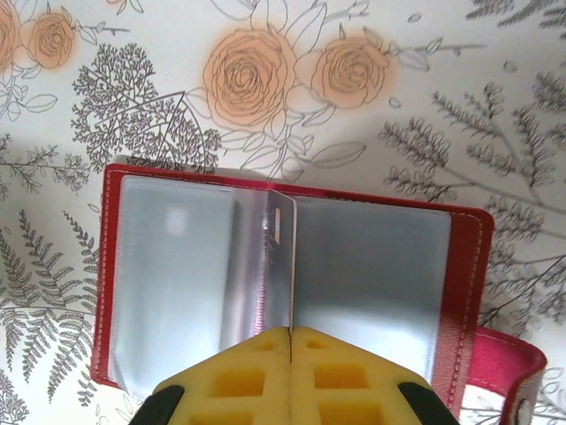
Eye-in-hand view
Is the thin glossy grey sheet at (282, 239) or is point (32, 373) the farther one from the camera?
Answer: Point (32, 373).
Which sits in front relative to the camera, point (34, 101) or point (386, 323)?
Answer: Point (386, 323).
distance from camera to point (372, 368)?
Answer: Around 6.8cm.
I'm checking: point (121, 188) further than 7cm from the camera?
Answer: Yes.
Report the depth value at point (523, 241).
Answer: Around 11.5cm.
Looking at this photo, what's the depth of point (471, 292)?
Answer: Around 11.2cm.
